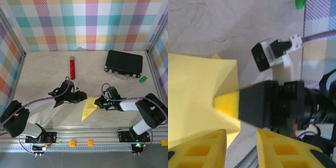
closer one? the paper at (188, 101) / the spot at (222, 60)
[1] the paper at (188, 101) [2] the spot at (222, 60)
[1]

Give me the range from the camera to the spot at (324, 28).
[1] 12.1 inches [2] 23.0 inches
[2]

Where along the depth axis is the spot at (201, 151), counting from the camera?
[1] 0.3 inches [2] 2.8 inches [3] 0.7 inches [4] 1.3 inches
[2]

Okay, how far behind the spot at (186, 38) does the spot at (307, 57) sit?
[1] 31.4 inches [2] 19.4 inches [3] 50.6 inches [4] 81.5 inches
[2]

